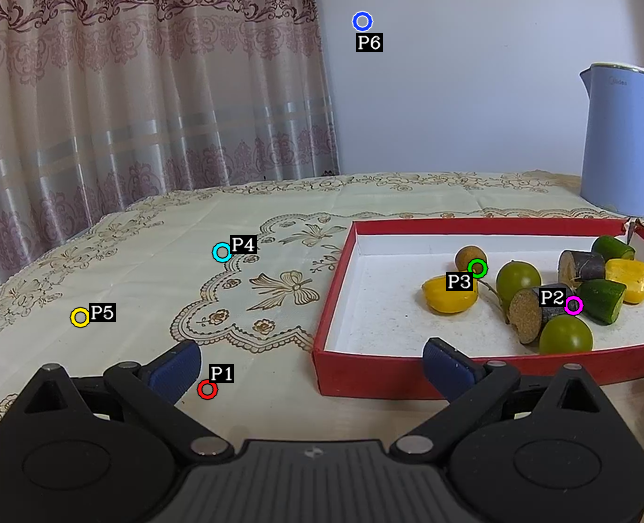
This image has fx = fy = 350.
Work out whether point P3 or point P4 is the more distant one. point P4
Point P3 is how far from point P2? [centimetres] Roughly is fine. about 10 cm
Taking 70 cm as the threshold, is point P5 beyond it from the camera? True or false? false
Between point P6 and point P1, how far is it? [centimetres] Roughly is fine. about 135 cm
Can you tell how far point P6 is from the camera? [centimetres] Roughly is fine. about 110 cm
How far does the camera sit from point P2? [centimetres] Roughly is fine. about 18 cm
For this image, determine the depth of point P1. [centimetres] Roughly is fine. about 20 cm
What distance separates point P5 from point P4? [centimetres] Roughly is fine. about 18 cm
